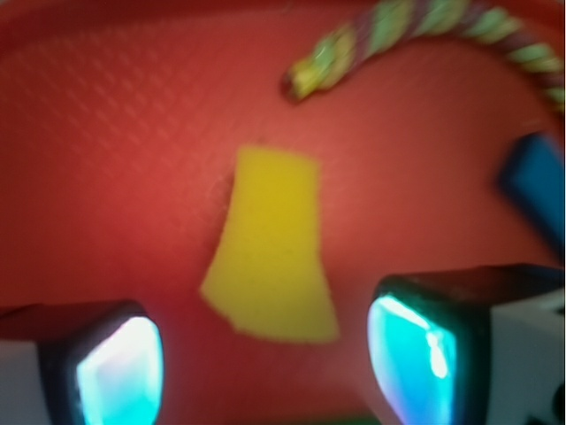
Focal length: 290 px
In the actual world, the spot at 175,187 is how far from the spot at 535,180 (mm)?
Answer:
Best guess: 151 millimeters.
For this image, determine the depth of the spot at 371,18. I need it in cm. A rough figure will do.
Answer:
Close to 12 centimeters.
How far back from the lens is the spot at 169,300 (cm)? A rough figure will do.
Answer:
The spot at 169,300 sits about 11 centimeters away.
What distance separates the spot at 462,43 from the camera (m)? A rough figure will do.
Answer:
About 0.13 meters from the camera.
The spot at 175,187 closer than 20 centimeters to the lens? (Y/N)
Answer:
Y.
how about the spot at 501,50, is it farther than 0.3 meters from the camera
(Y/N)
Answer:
N.
